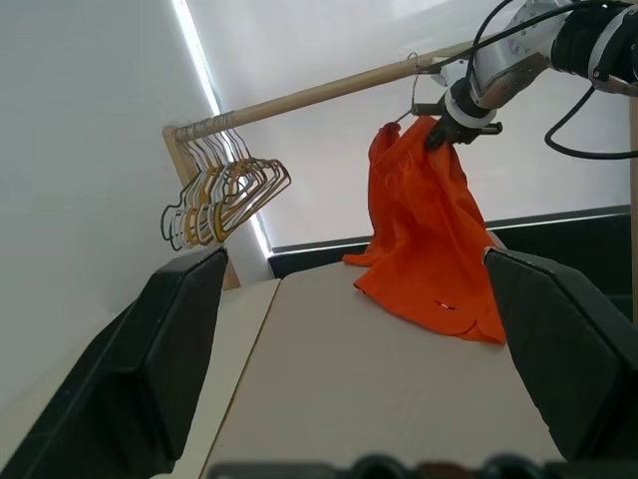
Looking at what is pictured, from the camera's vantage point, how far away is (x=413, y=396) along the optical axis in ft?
1.254

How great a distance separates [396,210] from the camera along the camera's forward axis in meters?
0.594

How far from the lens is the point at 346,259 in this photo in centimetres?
72.5

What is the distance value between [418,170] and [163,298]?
1.669ft

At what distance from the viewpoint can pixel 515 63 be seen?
0.378 m

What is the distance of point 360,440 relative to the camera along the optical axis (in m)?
0.353

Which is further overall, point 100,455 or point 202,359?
point 202,359

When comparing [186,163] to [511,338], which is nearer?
[511,338]

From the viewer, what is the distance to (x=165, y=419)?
2.66 inches

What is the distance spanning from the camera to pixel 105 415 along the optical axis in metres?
0.060

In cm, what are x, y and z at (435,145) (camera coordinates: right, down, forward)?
(15.3, -12.5, 51.3)

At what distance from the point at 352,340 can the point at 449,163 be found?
264mm

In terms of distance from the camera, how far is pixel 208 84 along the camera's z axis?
3.679ft

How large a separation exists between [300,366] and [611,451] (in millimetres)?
442

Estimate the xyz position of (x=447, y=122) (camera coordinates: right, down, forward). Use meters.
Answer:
(0.159, -0.146, 0.483)

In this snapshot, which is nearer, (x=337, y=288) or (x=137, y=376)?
(x=137, y=376)

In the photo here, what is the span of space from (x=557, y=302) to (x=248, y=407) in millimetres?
425
